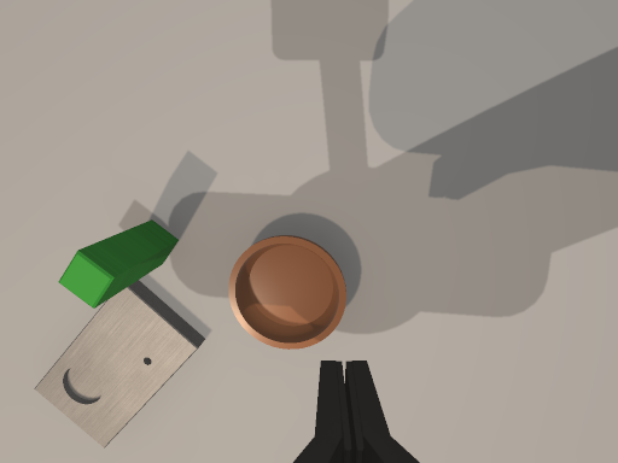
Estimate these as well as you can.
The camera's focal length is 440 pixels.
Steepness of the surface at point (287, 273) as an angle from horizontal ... 0 deg
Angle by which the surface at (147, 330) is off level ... 0 deg
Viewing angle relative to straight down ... 15 deg
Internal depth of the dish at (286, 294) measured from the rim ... 1.0cm
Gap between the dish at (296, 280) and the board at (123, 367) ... 2.7cm
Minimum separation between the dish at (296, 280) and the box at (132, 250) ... 3.0cm
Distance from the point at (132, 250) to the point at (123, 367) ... 7.4cm
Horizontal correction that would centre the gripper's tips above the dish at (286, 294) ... 2.8cm
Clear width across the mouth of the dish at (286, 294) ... 4.6cm
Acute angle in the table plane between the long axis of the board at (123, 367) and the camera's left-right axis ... 48 deg
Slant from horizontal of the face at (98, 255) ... 90 deg
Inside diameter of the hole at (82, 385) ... 2.1cm
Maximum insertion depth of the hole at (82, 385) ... 0.3cm
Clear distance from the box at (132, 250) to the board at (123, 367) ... 1.5cm
